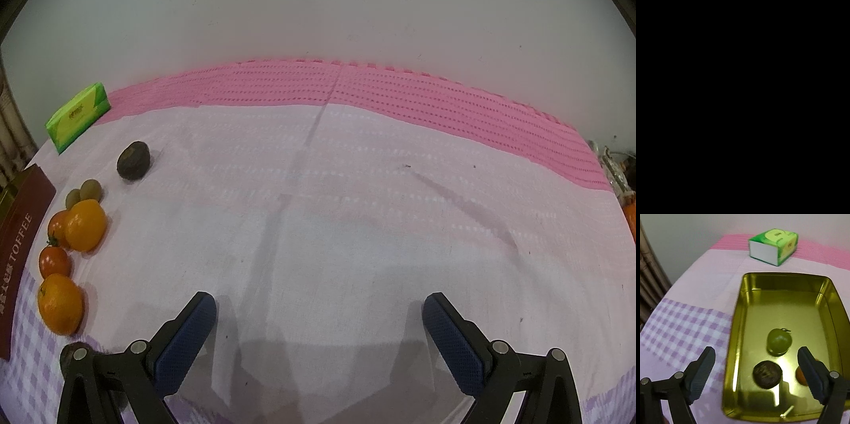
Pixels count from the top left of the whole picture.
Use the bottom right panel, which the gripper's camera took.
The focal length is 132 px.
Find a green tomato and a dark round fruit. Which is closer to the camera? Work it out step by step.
Green tomato: pixel (779, 341), depth ~ 17.7 cm
Dark round fruit: pixel (767, 374), depth ~ 15.4 cm
Compare the depths: 15.4 < 17.7
Closer to the camera: dark round fruit
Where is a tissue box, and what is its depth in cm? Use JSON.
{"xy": [774, 246], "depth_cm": 28.9}
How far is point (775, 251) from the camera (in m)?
0.297
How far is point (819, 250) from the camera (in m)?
0.389
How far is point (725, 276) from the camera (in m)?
0.316
